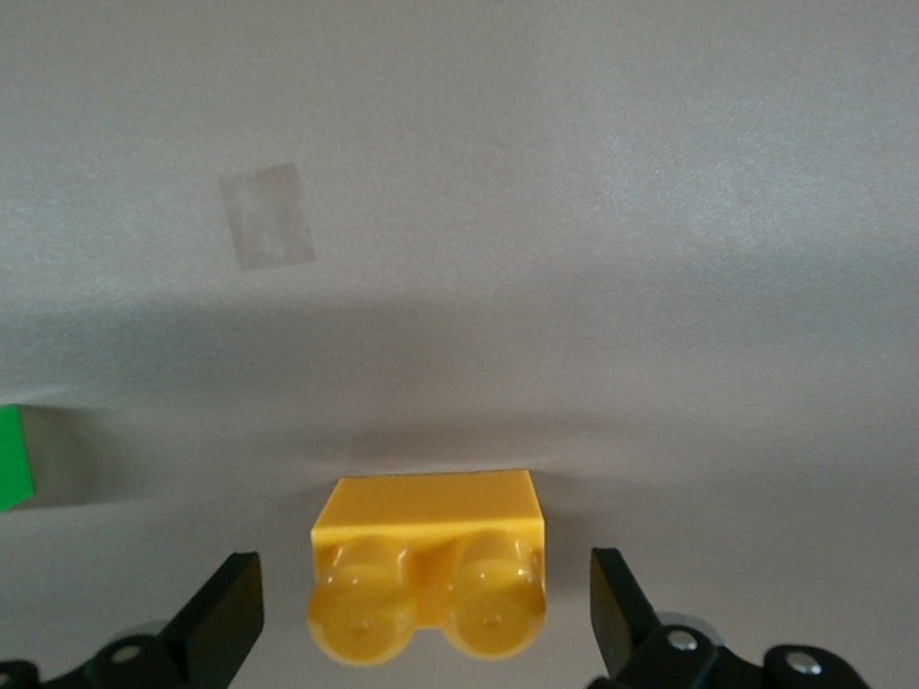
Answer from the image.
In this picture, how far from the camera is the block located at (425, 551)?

Approximately 15.0 cm.

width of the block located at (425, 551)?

I'd put it at 5.9 cm.

